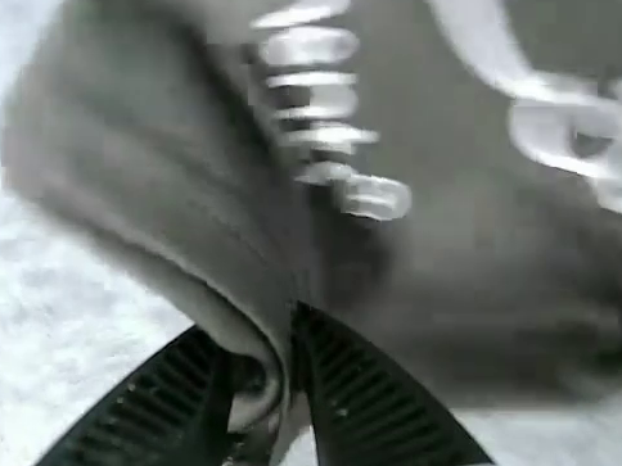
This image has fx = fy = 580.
Question: What's the camera's distance to the surface at (363, 401)? In centimeters, please.
Answer: 9.6cm

Question: Check which of the surface at (491, 121) and the surface at (116, 415) is farther from the camera.
Answer: The surface at (491, 121)

Question: Say the depth of the surface at (582, 163). In centimeters, please.
Answer: 12.5cm

Question: What distance separates the surface at (437, 69) from the camera? In centimeters, please.
Answer: 12.0cm

Question: The surface at (197, 462) is how far from the camera? In centimeters, please.
Answer: 8.6cm

